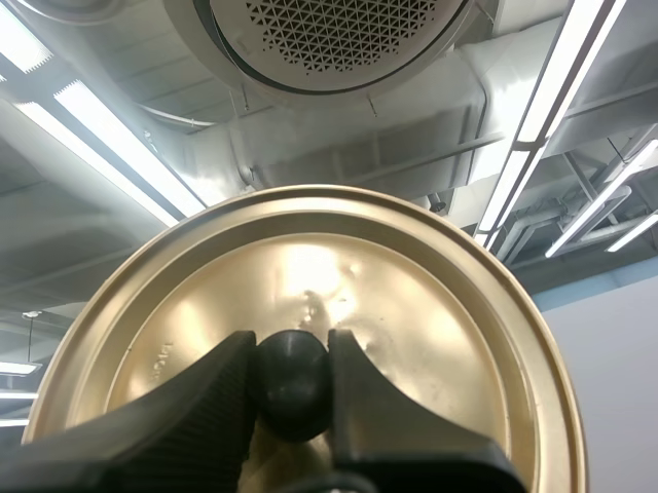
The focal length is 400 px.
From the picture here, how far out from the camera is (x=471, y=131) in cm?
206.5

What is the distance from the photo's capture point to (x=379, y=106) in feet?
6.294

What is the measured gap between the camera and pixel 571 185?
347.0 centimetres

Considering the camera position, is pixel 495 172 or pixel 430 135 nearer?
pixel 430 135

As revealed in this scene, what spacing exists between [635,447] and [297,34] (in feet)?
3.839

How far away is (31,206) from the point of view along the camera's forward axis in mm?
2103

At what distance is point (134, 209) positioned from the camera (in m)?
2.035

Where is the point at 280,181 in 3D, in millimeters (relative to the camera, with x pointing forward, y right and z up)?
(2129, -299, 339)

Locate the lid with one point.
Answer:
(411, 309)

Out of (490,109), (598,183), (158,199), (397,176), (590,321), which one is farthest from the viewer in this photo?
(598,183)

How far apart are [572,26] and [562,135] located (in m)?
0.897

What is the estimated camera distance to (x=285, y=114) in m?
1.897

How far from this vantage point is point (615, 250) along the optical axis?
452.7 centimetres

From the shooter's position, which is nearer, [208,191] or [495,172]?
[208,191]

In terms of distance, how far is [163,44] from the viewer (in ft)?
6.049

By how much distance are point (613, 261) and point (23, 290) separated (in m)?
5.477

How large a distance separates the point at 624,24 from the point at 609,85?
34.5 centimetres

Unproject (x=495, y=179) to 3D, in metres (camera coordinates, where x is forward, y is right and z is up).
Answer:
(2.735, 1.087, 0.452)
